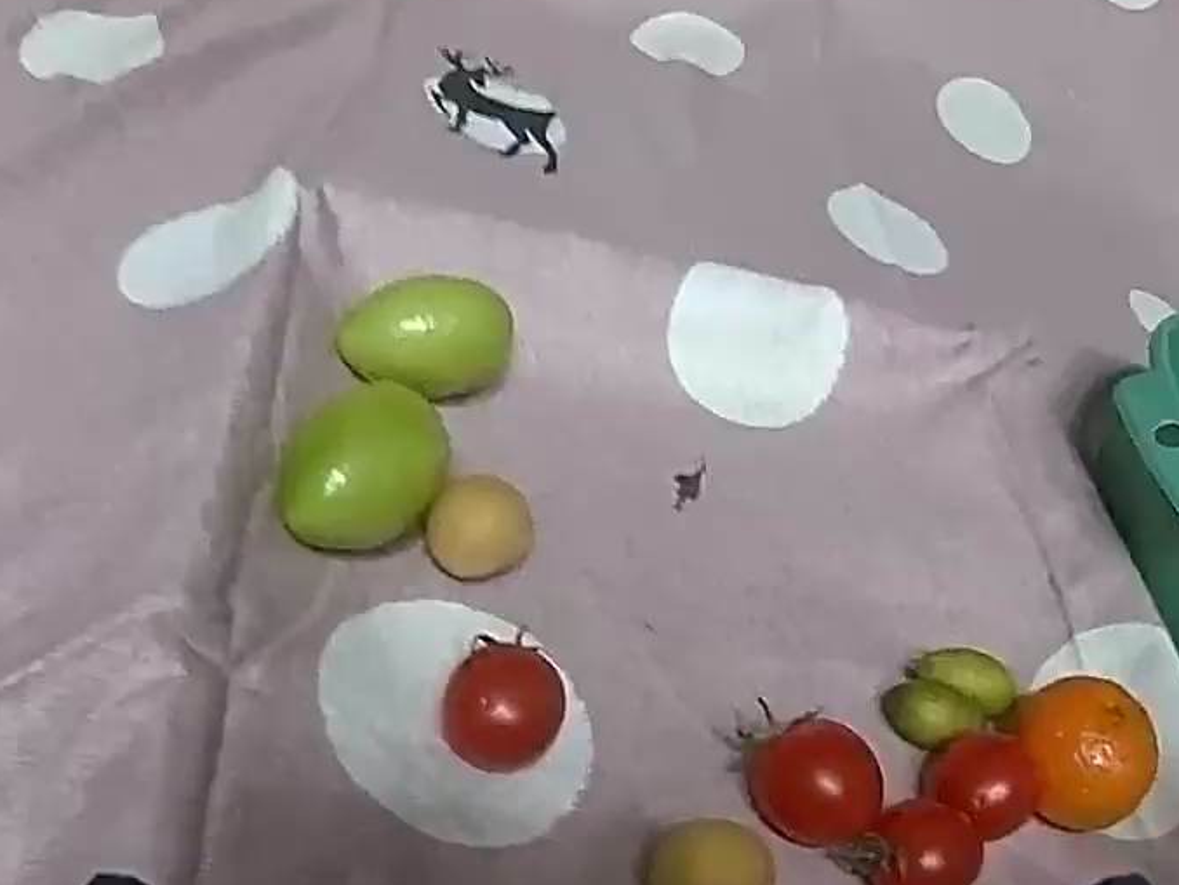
Operator: The dark red tomato at x=499, y=711: how wide? A rough figure will do.
Robot: About 0.03 m.
Operator: Which sits further from the lens, the orange fruit at x=1087, y=736 or the dark red tomato at x=499, y=711?
Robot: The orange fruit.
